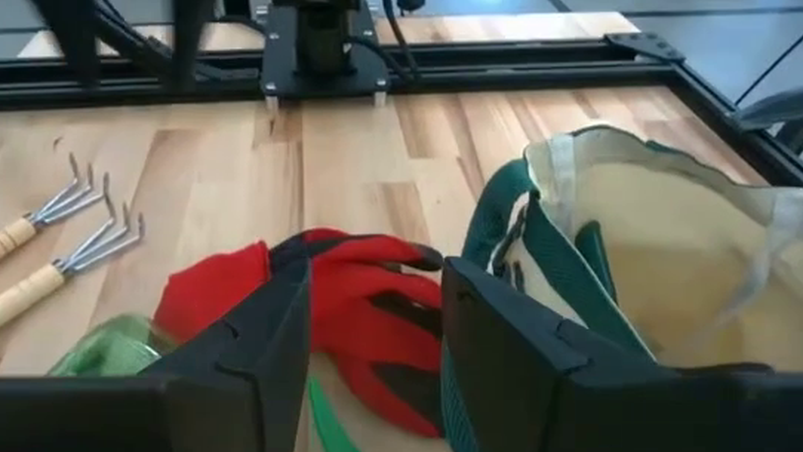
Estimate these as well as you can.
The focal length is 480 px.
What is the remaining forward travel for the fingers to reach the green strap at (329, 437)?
80 mm
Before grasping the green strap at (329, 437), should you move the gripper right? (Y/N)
N
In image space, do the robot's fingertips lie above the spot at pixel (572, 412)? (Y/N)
Y
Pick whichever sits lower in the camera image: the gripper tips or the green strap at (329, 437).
the green strap at (329, 437)
